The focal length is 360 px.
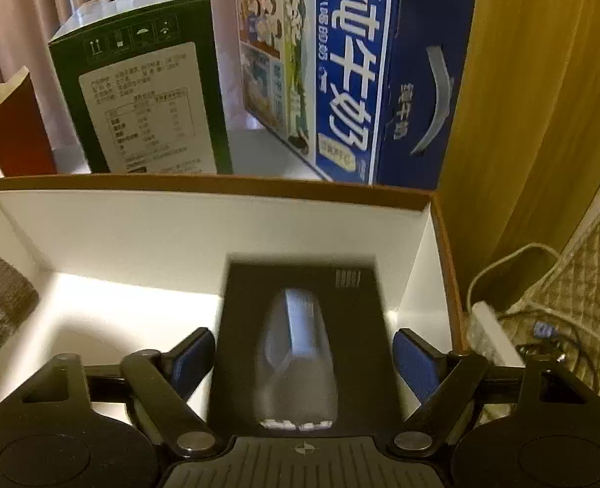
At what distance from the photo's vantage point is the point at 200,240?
0.766 ft

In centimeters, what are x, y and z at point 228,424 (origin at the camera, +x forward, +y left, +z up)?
(10.6, 2.3, -5.7)

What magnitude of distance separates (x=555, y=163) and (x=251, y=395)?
2.014 feet

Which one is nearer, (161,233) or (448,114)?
(161,233)

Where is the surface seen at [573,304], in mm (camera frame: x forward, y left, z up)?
(527, -492, -110)

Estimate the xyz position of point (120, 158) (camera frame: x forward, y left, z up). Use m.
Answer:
(0.278, 0.151, 0.072)

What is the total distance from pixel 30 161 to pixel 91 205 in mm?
247

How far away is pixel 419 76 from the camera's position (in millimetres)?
241

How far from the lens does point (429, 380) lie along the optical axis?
0.323 feet

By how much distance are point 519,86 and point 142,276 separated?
0.502 meters

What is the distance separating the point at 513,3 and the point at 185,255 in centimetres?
45.6

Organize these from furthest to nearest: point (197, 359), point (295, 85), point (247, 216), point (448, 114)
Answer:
point (295, 85) > point (448, 114) > point (247, 216) > point (197, 359)

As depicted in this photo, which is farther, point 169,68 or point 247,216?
point 169,68

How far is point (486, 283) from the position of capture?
0.650 meters

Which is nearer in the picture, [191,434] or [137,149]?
[191,434]

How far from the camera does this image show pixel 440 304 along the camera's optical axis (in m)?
0.160

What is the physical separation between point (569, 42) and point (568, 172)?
24.8cm

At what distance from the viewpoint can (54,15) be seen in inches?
34.90

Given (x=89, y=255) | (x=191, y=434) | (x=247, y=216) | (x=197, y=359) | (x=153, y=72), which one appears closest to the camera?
(x=191, y=434)

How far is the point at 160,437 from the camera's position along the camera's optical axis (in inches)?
2.28

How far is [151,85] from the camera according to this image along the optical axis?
24.9cm

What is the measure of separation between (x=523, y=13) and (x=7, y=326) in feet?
1.887

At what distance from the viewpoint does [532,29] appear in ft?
1.126
